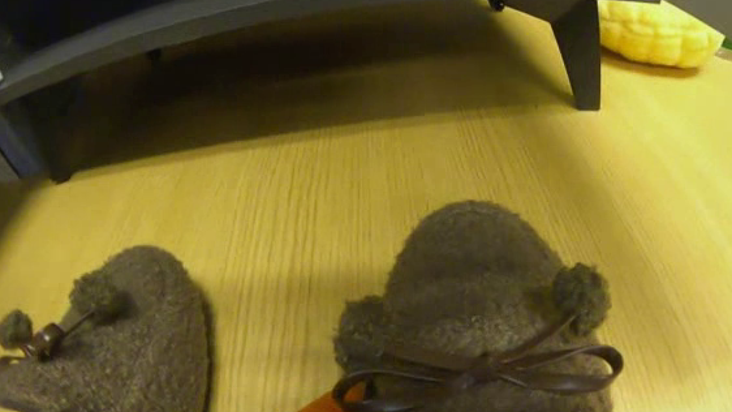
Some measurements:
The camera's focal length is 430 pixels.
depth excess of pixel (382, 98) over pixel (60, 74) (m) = 0.13
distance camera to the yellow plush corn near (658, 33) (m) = 0.31
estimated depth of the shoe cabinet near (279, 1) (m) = 0.20
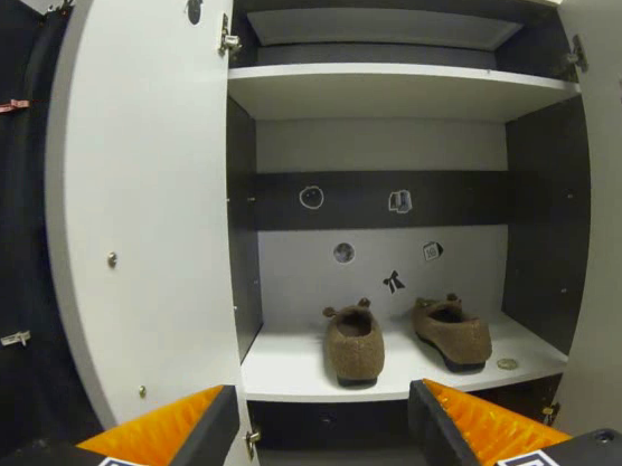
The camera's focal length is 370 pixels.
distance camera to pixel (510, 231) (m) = 0.62
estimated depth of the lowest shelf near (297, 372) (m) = 0.46
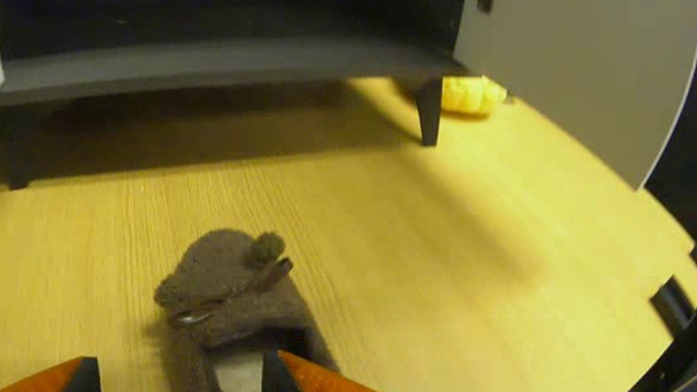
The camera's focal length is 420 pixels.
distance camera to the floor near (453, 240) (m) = 0.39
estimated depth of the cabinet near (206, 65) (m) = 0.31
